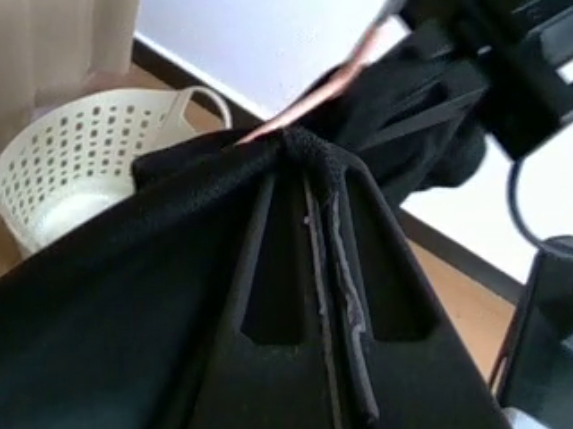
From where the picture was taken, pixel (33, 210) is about 1.208 metres away.
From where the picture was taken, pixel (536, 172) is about 1.292 metres away.
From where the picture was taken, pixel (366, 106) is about 0.231 metres away.
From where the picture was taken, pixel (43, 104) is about 1.274 metres away.
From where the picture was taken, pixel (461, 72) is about 0.250 metres away.
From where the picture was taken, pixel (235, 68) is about 1.496 metres away.
